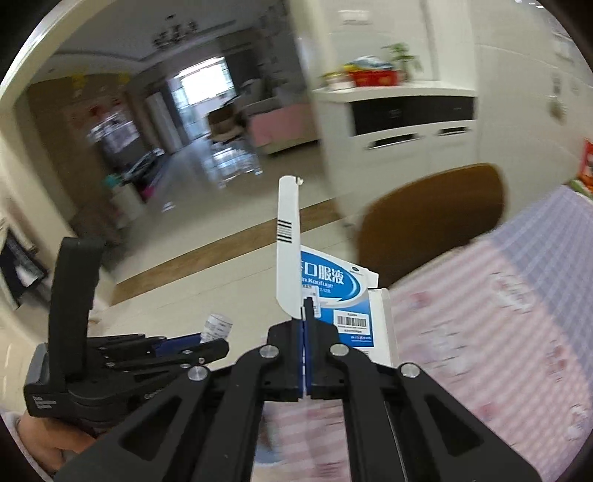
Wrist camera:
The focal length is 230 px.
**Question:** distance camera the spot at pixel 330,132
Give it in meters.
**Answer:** 1.100

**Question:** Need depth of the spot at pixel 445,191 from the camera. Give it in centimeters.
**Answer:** 35.5

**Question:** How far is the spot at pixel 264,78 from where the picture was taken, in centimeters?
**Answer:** 419.4

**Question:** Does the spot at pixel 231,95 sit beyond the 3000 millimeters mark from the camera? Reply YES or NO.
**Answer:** YES.

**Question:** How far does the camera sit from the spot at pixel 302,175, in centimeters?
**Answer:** 215.5

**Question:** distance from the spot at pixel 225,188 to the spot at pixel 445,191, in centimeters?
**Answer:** 232.8

